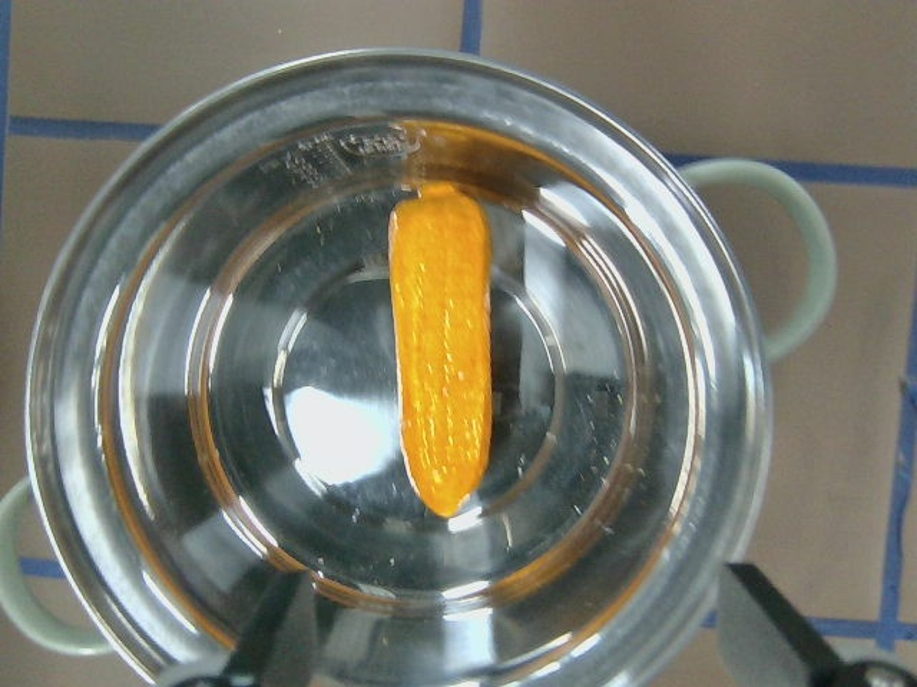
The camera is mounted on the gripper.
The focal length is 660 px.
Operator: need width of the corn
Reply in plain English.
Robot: The corn is roughly 36 mm across.
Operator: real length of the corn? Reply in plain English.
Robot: Based on the photo, the length of the corn is estimated at 135 mm.
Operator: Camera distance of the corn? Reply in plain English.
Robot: In camera coordinates, the corn has a depth of 258 mm.
